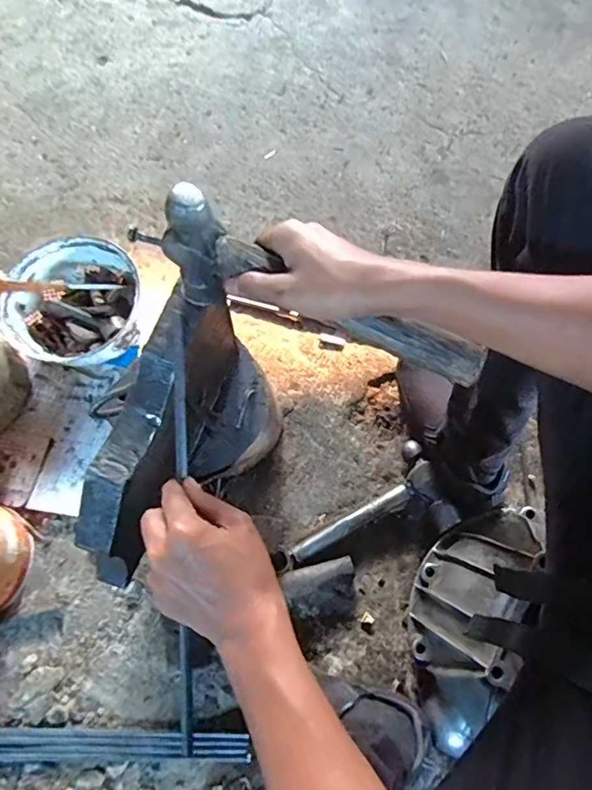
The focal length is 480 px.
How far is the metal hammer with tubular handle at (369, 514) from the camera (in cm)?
71.4
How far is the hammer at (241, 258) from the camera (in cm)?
39.4
